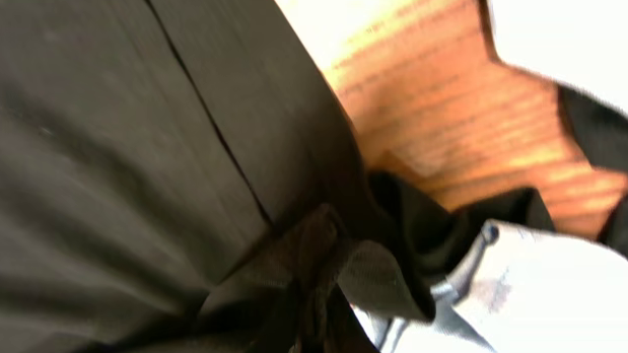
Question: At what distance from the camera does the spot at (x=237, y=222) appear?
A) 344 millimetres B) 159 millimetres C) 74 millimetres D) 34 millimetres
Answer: B

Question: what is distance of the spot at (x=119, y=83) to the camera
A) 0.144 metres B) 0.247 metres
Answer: A

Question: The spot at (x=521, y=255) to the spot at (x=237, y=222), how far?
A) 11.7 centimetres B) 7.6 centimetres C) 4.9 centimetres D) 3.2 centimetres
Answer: A

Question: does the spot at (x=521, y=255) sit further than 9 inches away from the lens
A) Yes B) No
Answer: B

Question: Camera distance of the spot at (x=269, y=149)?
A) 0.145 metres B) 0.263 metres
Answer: A

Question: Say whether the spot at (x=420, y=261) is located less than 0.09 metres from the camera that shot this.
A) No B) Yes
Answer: A

